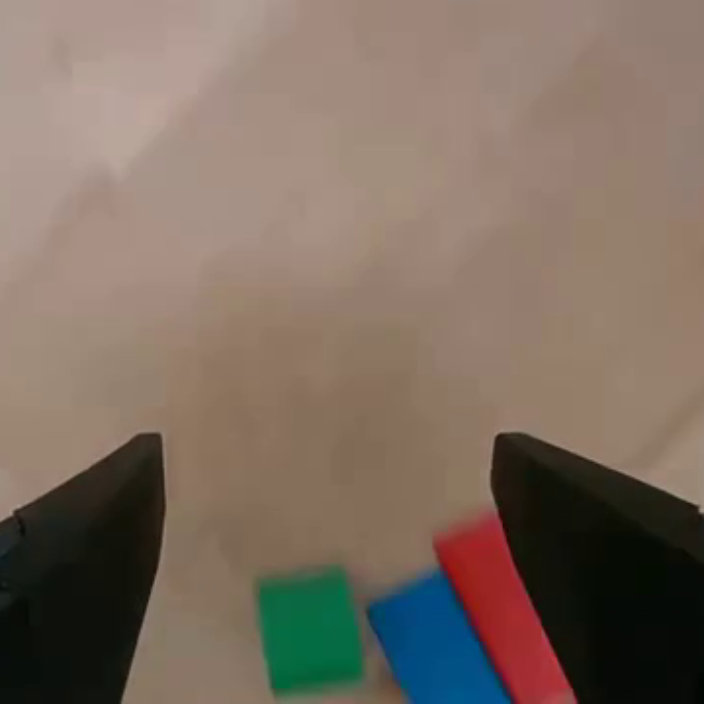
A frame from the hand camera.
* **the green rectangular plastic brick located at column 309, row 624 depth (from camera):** 21.0 cm
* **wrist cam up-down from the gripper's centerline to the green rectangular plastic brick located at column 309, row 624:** 10.0 cm down
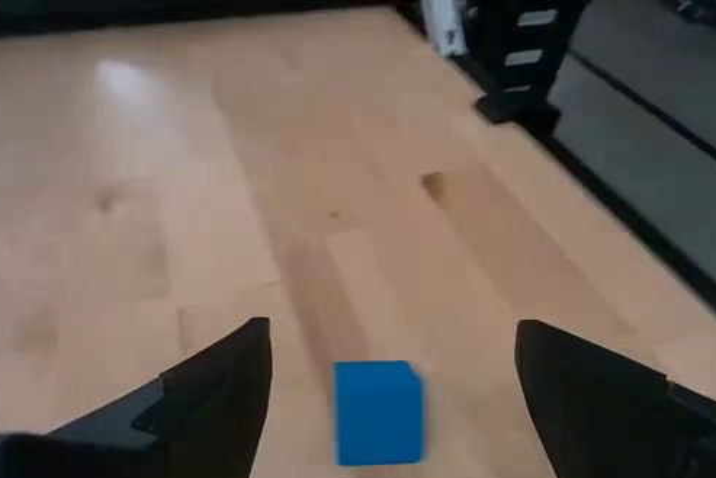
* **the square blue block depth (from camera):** 16.7 cm
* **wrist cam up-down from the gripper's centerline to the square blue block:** 4.1 cm down
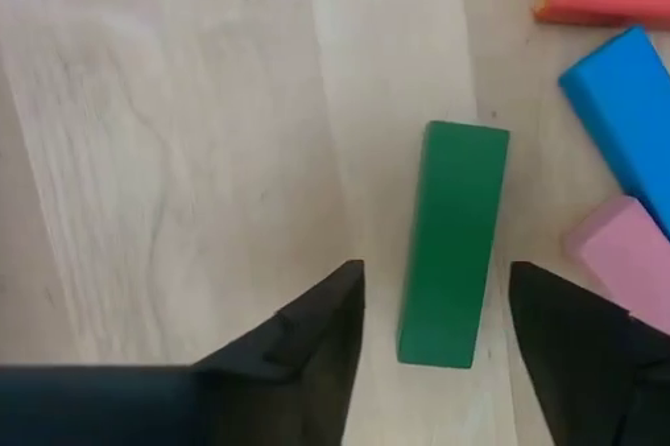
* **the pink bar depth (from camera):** 13.0 cm
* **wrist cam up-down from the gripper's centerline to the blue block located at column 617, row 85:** 4.8 cm up
